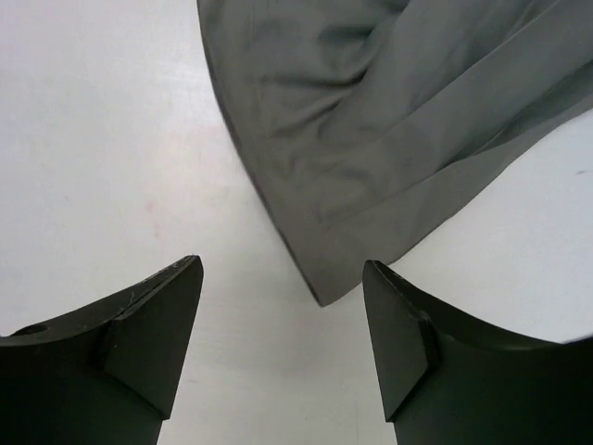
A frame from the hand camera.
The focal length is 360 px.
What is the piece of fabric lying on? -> The fabric is lying on a pale, flat surface.
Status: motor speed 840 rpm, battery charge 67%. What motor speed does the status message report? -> The status message reports a motor speed of 840 rpm.
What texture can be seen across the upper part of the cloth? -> Soft folds and wrinkles
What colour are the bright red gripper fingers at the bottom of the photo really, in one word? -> Black
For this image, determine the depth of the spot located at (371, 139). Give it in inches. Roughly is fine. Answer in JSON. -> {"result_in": 12}
